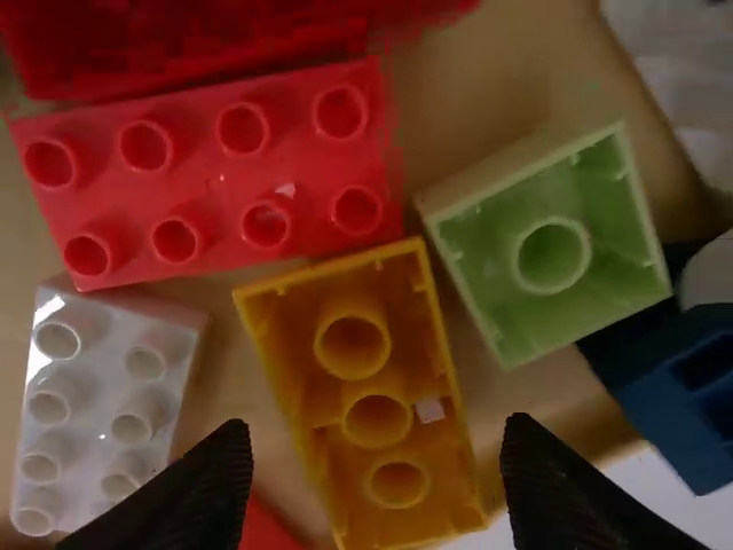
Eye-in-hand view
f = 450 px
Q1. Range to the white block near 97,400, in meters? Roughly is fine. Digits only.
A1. 0.09

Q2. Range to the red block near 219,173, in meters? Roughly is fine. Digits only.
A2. 0.08

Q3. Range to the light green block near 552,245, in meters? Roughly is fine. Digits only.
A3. 0.08

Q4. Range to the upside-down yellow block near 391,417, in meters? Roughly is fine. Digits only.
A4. 0.09

